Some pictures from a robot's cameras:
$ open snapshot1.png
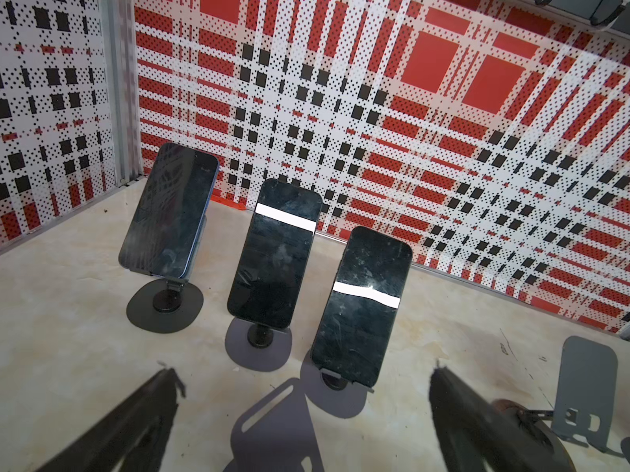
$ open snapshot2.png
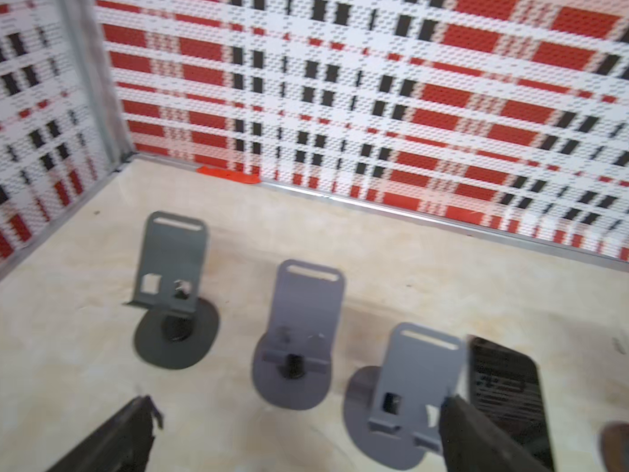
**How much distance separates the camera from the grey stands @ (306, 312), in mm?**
255 mm

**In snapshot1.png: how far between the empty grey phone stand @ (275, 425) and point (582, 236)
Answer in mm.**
722 mm

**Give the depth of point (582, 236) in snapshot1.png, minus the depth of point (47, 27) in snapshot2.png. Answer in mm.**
194 mm

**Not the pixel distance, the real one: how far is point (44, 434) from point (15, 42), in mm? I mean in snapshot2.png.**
416 mm

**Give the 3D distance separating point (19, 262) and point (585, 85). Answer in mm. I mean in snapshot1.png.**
862 mm

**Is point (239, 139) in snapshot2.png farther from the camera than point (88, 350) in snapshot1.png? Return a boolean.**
true

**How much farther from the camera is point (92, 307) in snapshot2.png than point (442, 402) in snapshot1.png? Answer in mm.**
227 mm

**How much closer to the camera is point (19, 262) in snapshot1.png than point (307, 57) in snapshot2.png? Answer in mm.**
125 mm

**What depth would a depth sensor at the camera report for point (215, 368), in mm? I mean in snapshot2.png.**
294 mm

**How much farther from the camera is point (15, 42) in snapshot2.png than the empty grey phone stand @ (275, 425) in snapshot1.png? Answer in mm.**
176 mm

